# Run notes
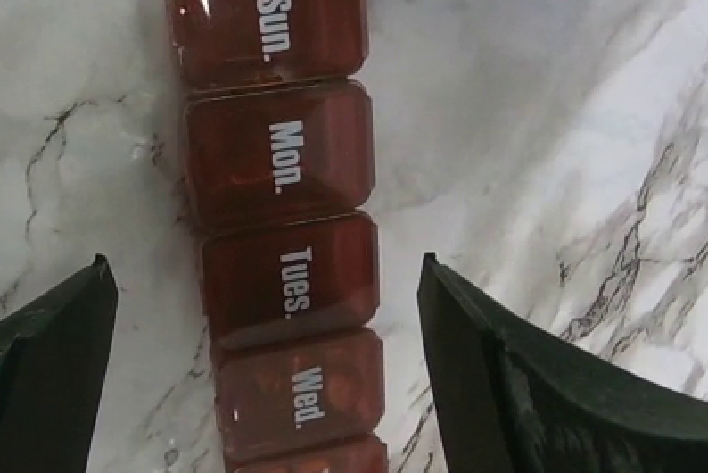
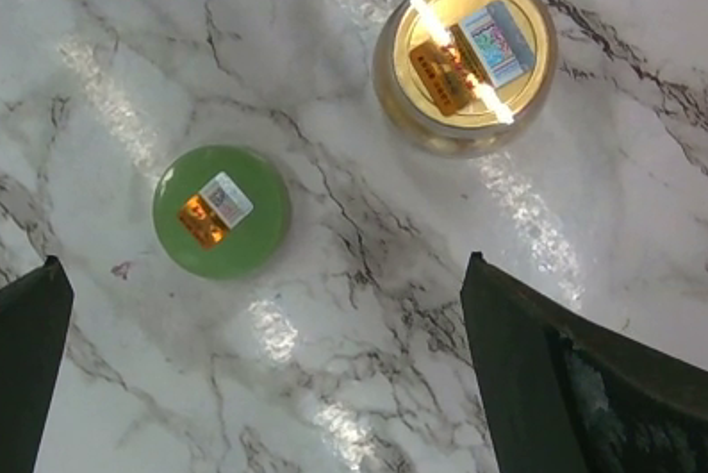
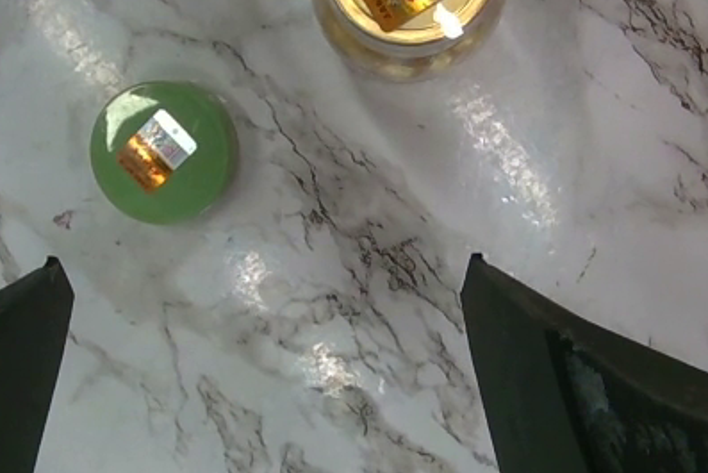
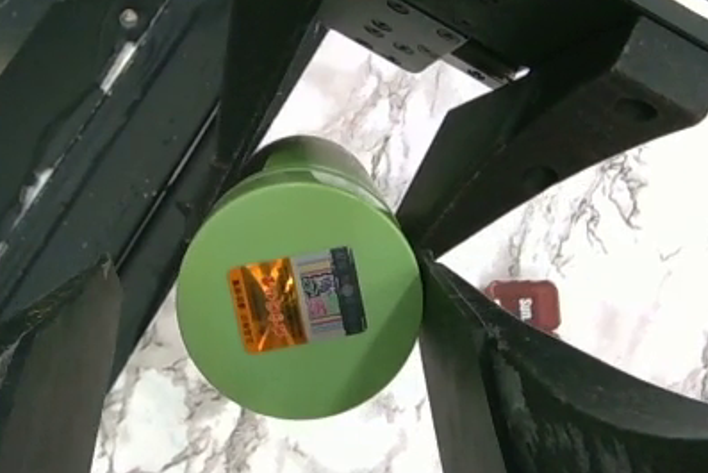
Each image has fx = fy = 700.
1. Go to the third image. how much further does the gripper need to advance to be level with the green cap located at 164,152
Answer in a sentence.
The green cap located at 164,152 lies ahead of the gripper tips, along the gripper axis, by 8cm.
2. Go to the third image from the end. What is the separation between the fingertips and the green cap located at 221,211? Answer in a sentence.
From the fingertips, the distance to the green cap located at 221,211 comes to 11cm.
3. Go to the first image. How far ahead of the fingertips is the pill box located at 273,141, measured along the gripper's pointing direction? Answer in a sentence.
The axial distance from the jaws to the pill box located at 273,141 is 2cm.
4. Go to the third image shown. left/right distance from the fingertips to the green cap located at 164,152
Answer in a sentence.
Centering the tool tip on the green cap located at 164,152 calls for a sideways translation of 4cm to the left.
